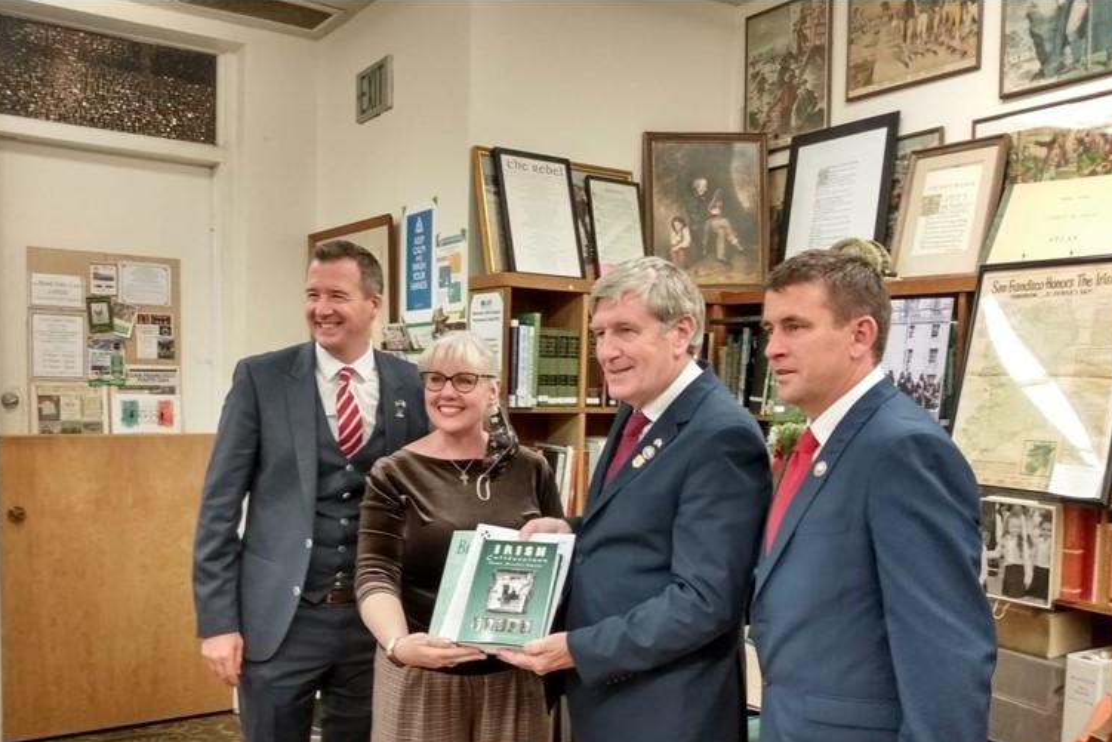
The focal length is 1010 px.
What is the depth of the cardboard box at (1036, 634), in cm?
278.1
